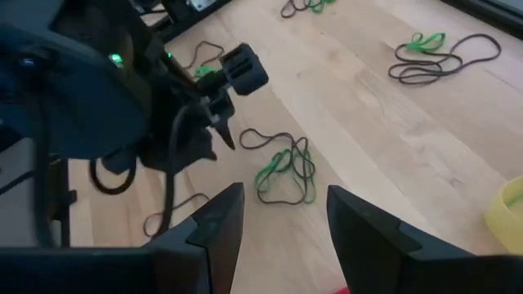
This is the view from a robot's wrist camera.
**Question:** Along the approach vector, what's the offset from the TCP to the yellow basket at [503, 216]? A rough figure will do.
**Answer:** 4 inches.

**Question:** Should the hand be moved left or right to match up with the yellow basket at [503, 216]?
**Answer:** Right.

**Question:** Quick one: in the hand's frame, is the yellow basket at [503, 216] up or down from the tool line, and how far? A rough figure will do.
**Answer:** Down by 3 inches.

